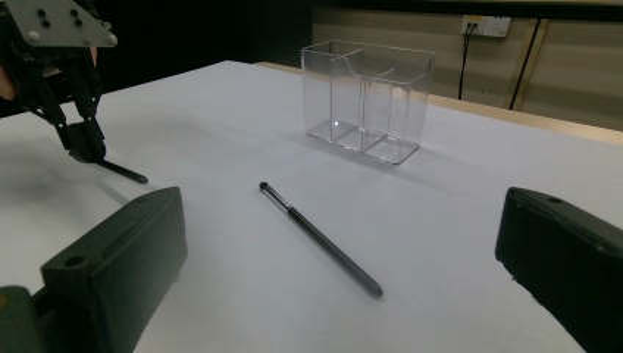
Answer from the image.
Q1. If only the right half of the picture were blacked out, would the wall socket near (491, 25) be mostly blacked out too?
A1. yes

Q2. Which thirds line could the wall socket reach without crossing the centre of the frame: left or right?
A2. right

